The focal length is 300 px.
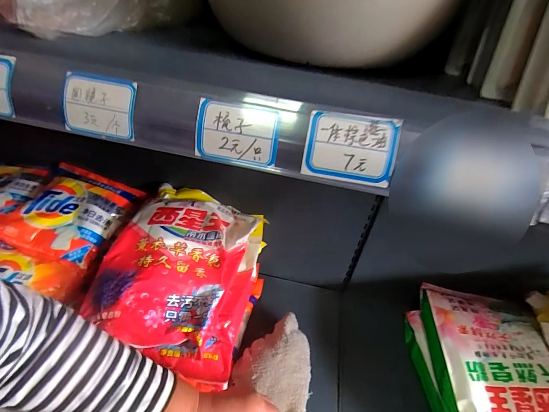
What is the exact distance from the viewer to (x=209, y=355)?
449 mm

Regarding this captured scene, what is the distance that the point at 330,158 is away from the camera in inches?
7.24

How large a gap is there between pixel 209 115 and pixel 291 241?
1.730 feet

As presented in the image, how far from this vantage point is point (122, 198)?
0.606 meters

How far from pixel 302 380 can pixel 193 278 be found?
0.859ft

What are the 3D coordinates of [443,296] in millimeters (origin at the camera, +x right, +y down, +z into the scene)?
(359, 193, 628)

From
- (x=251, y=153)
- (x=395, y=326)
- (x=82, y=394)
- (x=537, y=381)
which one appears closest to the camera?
(x=251, y=153)

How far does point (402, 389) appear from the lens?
0.587 metres

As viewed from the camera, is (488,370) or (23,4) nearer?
(23,4)

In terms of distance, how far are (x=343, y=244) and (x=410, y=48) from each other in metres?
0.459

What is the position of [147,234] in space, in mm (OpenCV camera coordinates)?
(-224, 50, 521)

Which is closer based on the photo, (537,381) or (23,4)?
(23,4)

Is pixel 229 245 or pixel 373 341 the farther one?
pixel 373 341

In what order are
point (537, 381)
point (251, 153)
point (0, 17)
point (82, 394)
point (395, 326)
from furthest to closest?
point (395, 326) > point (537, 381) > point (82, 394) > point (0, 17) > point (251, 153)

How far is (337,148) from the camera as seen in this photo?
7.17 inches

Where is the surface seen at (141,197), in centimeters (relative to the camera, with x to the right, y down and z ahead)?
(-28.4, -1.8, 63.0)

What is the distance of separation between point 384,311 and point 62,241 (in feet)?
2.223

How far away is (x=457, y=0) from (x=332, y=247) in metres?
0.505

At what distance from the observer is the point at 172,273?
477mm

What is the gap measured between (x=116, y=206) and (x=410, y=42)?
0.565 m

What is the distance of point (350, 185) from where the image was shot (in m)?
0.189

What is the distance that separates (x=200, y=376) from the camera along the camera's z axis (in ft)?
1.412

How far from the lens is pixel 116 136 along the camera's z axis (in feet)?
0.650
